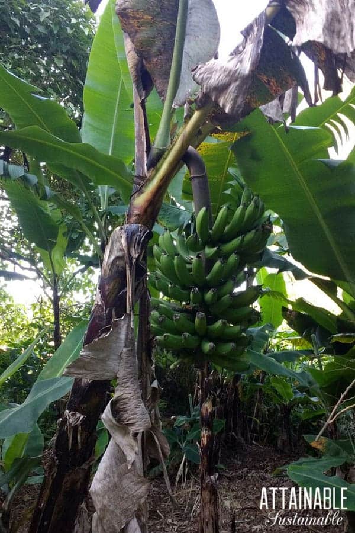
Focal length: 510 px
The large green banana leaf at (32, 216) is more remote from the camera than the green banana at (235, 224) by 85 centimetres.
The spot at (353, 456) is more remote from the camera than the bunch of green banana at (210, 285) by 56 centimetres.
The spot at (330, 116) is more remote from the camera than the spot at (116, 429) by 96 centimetres.
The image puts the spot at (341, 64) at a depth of 161 centimetres.
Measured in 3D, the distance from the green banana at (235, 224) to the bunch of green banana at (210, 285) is 27 centimetres.
